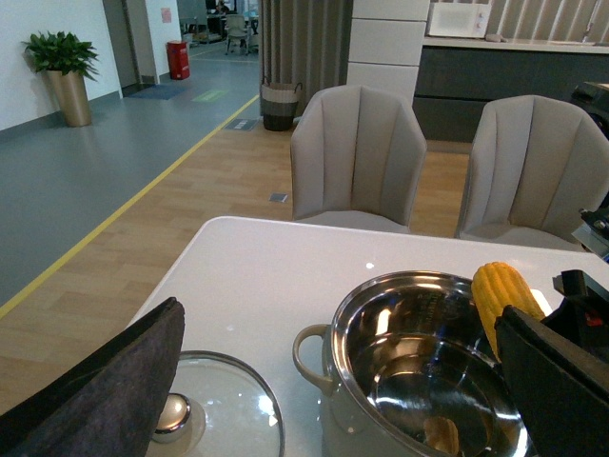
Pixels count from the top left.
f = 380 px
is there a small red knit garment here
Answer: No.
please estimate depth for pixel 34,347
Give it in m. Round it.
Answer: 1.53m.
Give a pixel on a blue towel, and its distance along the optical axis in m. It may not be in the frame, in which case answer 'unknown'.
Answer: unknown
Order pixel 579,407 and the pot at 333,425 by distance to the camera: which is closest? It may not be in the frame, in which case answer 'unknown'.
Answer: Pixel 579,407.
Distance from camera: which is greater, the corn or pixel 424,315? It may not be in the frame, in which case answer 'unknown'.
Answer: Pixel 424,315.
